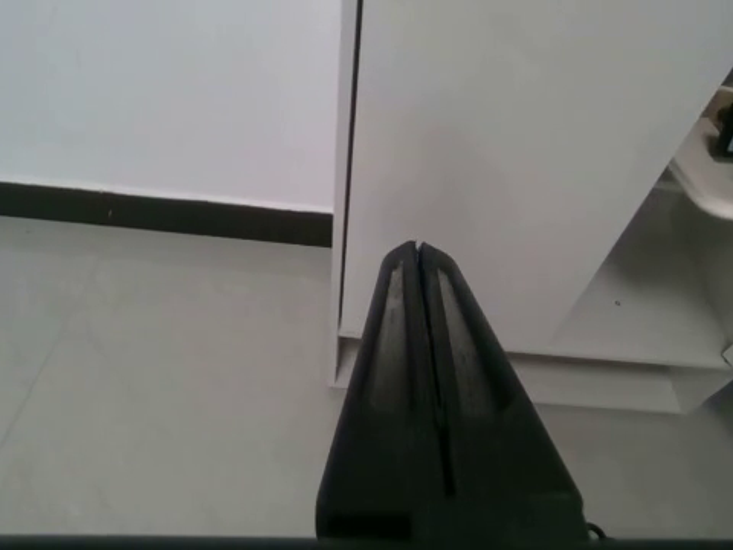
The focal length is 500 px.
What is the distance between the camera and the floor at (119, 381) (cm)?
68.6 cm
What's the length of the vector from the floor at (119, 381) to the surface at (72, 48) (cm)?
44.1 cm
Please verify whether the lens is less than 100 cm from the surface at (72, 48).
yes
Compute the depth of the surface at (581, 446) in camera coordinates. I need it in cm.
69.0 cm
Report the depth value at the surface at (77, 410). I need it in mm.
657 mm
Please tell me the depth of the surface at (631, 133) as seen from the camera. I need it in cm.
37.9 cm
